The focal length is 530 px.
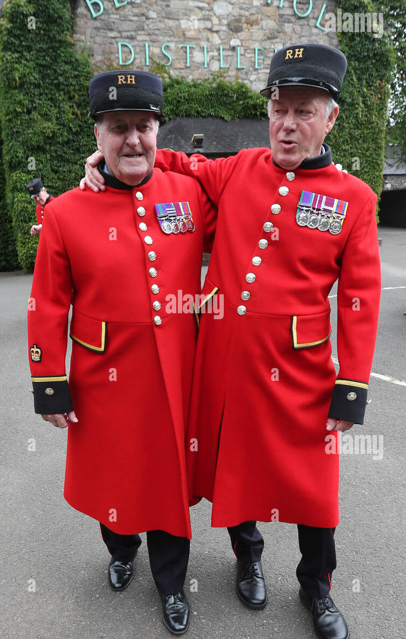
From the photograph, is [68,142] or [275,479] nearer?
[275,479]

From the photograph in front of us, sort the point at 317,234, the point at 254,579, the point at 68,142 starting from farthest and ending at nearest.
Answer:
the point at 68,142, the point at 254,579, the point at 317,234

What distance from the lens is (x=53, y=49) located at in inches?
463

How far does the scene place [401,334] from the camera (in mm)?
6758

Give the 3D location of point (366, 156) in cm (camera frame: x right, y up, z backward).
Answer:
(454, 452, -1476)

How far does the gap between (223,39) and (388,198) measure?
12802 mm

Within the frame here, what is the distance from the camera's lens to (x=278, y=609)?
232cm

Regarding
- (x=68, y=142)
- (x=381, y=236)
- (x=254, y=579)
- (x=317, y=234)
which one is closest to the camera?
(x=317, y=234)

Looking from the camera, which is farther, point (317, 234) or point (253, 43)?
point (253, 43)

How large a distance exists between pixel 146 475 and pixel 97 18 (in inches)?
503

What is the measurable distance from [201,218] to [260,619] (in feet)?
5.75

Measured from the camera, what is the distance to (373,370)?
5461 mm

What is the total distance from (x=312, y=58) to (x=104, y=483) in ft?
5.99

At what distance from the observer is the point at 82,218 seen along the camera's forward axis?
6.81 ft

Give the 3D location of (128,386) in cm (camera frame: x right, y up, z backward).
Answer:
(-30, -27, -211)

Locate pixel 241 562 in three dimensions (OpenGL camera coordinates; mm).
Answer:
(184, -1154, -2475)

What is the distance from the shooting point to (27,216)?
40.3 ft

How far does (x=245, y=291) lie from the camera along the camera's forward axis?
2.03 meters

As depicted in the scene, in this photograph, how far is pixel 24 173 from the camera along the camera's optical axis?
12.1 metres

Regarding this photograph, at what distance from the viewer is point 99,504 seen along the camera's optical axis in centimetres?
221

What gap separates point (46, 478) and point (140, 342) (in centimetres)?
189

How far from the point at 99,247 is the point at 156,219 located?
0.83 feet

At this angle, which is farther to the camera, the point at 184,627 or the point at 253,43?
the point at 253,43
